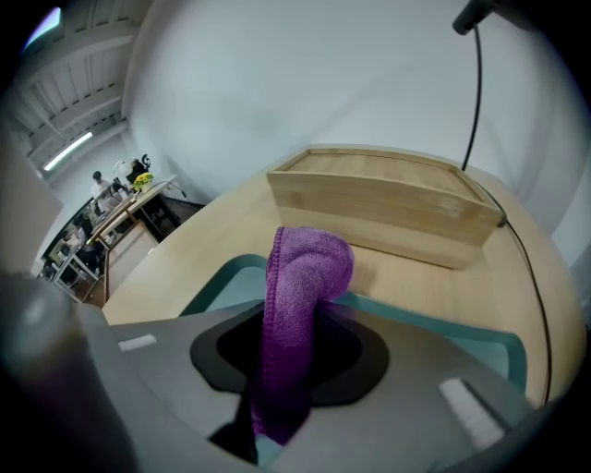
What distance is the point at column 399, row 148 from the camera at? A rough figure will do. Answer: The point at column 399, row 148 sits about 47 centimeters away.
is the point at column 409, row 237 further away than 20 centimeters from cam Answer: No.
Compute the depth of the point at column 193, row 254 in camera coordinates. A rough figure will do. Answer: About 18 centimeters from the camera.
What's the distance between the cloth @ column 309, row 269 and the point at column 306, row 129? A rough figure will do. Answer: roughly 78 centimeters
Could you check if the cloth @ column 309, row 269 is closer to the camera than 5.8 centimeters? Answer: No.
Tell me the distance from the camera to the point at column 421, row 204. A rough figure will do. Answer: Close to 8 centimeters.
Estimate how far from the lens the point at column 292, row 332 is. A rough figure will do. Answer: Somewhere near 7 centimeters.
